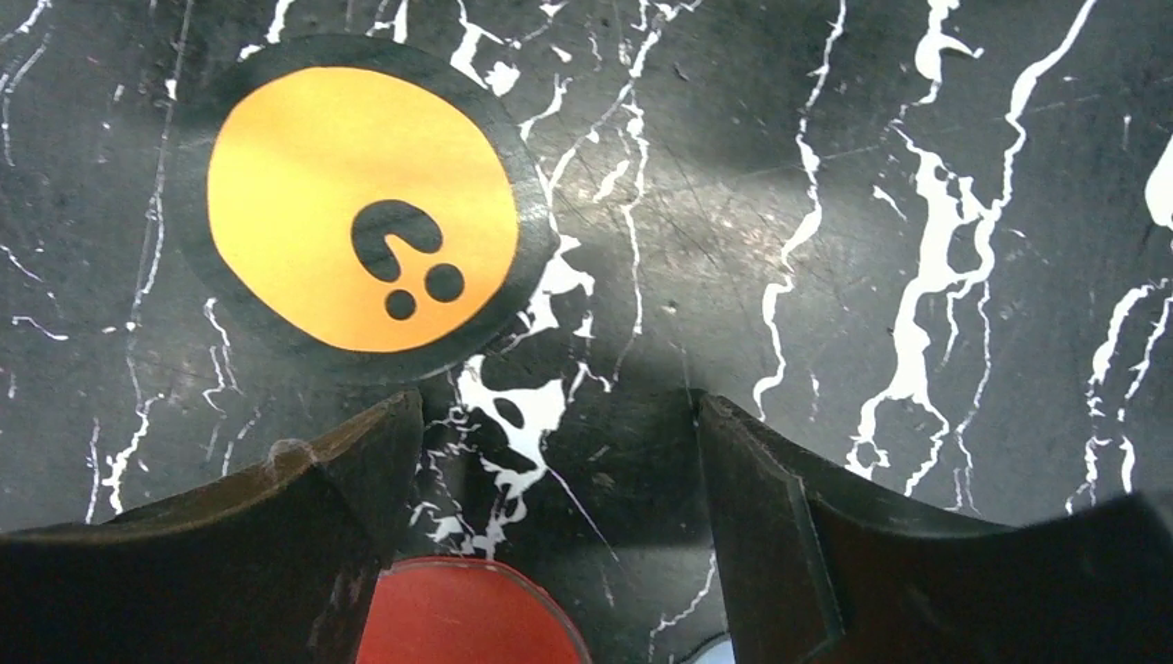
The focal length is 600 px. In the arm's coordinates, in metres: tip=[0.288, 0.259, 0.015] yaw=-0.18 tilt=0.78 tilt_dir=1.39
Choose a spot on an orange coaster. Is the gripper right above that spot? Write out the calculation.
Orange coaster: at (462, 612)
Where the gripper would land: (556, 405)
Gap right in the picture ≈ -0.026 m
Gap up in the picture ≈ -0.057 m
Picture right, in the arm's axes = (cos(yaw), sin(yaw)) = (cos(-0.18), sin(-0.18)) = (0.984, -0.179)
Picture up, in the arm's axes = (-sin(yaw), cos(yaw)) = (0.179, 0.984)
Move = gap right · picture right + gap up · picture up = -0.026 · (0.984, -0.179) + (-0.057) · (0.179, 0.984) = (-0.036, -0.051) m
Target = tip + move = (0.288, 0.259) + (-0.036, -0.051) = (0.252, 0.208) m
Distance to move = √((-0.036)² + (-0.051)²) = 0.062 m
Lined up (within 0.02 m)? 0.062 ≥ 0.02, so no
